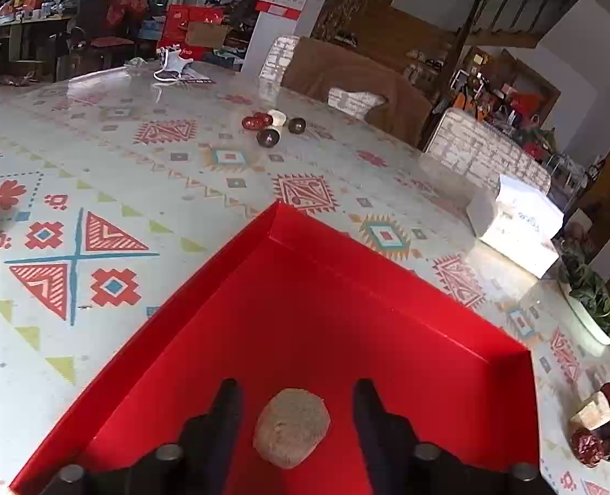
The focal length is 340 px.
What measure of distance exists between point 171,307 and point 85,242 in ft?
0.344

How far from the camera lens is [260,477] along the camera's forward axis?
123 millimetres

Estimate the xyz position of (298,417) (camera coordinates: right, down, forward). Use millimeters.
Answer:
(-2, 68, 123)

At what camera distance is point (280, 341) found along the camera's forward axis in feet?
0.615

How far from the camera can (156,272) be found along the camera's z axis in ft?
0.650

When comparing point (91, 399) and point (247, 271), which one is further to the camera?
point (247, 271)

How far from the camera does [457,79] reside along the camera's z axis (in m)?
2.415

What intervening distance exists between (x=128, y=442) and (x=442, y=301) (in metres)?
0.216

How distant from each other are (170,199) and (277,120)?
0.256 meters

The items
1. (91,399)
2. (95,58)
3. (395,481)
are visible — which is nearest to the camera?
(395,481)

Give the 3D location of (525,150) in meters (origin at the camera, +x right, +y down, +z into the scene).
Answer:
(1.866, -0.907, 2.341)

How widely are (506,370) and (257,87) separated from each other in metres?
0.644

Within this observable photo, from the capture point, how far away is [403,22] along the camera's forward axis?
11.181 feet

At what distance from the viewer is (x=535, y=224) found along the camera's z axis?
412 millimetres

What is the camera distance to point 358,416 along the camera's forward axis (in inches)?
3.89

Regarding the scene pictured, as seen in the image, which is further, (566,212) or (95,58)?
(566,212)

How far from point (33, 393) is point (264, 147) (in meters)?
0.351

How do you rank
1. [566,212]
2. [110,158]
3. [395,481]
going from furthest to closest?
[566,212] > [110,158] > [395,481]

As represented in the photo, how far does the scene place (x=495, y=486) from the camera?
58 mm

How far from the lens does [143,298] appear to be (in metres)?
0.180

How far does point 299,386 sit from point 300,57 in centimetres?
89.7

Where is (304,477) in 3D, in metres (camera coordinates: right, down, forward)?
(0.000, 0.106, 0.129)

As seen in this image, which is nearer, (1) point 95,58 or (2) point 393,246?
(2) point 393,246
